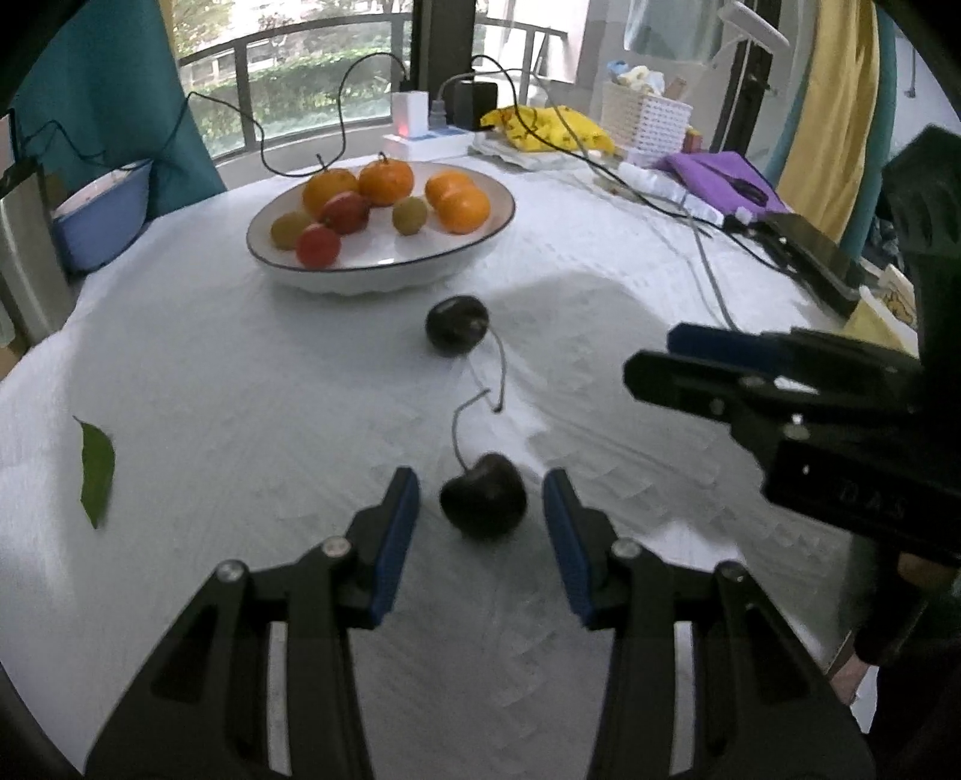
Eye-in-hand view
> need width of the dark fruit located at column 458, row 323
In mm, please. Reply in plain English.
Side to side, the width of the dark fruit located at column 458, row 323 is about 29 mm.
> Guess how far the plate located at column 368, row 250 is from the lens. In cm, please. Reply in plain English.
From the lens, the plate located at column 368, row 250 is about 21.3 cm away.
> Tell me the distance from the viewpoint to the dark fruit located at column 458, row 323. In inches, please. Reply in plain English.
The distance between the lens and the dark fruit located at column 458, row 323 is 6.0 in.
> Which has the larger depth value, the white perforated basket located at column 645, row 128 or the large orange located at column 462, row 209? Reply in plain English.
Of the two, the white perforated basket located at column 645, row 128 and the large orange located at column 462, row 209, the farther is the white perforated basket.
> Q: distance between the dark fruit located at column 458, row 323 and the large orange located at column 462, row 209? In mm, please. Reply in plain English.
The real-world distance between the dark fruit located at column 458, row 323 and the large orange located at column 462, row 209 is approximately 103 mm.
